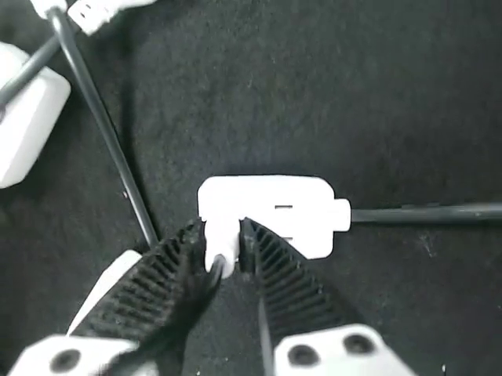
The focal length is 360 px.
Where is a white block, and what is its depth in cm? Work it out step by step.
Pixel: (275, 212)
Opposite edges: (206, 180), (347, 230)
Apparent size = sqrt((347 - 206)^2 + (230 - 180)^2) = 150 px
Actual size ≈ 5.6 cm
Depth = focal length * actual size / apparent size = 360 * 5.6 / 150 = 13.4 cm
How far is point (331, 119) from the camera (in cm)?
13.3
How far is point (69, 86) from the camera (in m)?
0.134
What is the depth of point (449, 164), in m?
0.134
